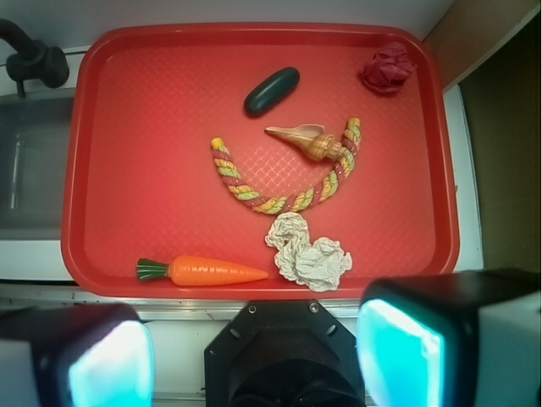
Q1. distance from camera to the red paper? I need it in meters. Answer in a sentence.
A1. From the viewpoint of this photo, the red paper is 0.283 m away.

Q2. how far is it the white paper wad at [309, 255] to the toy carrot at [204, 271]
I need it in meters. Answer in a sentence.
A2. The segment joining the white paper wad and the toy carrot has a length of 0.102 m.

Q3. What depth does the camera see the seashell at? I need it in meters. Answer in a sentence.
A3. The depth at the seashell is 0.288 m.

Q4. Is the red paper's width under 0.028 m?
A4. No.

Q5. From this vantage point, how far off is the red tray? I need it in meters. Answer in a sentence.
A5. The depth at the red tray is 0.309 m.

